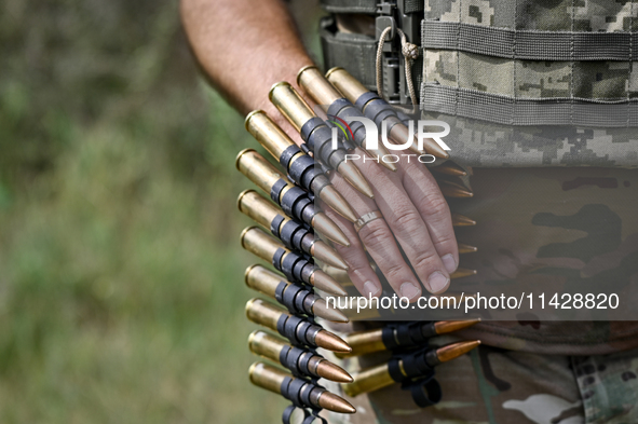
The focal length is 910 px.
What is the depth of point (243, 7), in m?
0.53
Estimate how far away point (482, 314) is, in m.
0.44
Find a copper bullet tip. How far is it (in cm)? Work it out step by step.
Position in the image: (453, 325)
Edges: (434, 328), (479, 320)
Size in the image = sqrt((479 - 434)**2 + (328 - 320)**2) = 46 px
Real size ~ 2.2 cm
Distance = focal length * real size / size in the image = 910 * 2.2 / 46 = 43.5 cm
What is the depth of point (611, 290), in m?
0.42
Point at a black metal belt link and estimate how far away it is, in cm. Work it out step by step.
Position in the image: (416, 377)
Edges: (398, 354), (435, 402)
Size in the image = sqrt((435 - 398)**2 + (402 - 354)**2) = 61 px
Real size ~ 3.1 cm
Distance = focal length * real size / size in the image = 910 * 3.1 / 61 = 46.2 cm
